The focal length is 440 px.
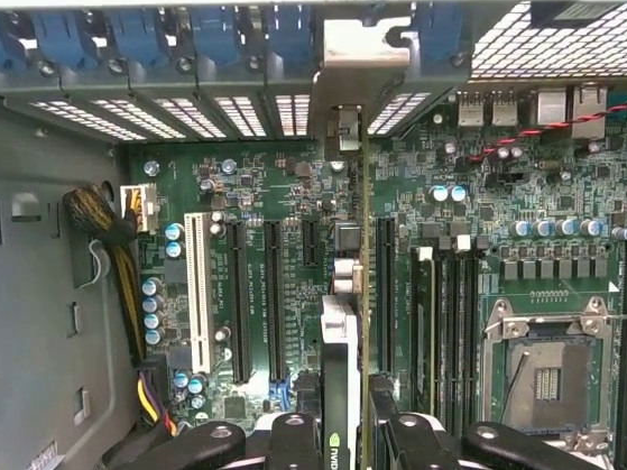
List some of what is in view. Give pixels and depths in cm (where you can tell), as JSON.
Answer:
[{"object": "motherboard", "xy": [261, 202], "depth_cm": 24.6}, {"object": "gpu", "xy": [341, 338]}]

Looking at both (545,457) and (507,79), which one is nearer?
(545,457)

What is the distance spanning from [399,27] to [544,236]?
0.17 meters

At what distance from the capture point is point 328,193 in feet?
0.81

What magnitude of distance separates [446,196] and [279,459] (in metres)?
0.19

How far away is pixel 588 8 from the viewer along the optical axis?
0.10 meters

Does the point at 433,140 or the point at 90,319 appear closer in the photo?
the point at 90,319

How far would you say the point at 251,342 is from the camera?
24.9 cm

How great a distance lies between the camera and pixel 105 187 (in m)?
0.23

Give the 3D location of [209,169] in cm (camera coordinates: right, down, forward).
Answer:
(-5.7, -3.6, 24.5)

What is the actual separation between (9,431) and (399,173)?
20.7 cm

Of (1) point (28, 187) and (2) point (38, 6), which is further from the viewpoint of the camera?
(1) point (28, 187)

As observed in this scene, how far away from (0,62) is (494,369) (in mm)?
265

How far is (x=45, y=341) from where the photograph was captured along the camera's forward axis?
6.59 inches

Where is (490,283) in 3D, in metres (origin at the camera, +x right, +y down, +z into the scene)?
(0.102, 0.028, 0.252)

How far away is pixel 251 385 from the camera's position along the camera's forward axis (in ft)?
0.82

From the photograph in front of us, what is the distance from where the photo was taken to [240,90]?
14.2 cm

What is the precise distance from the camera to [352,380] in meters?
0.13
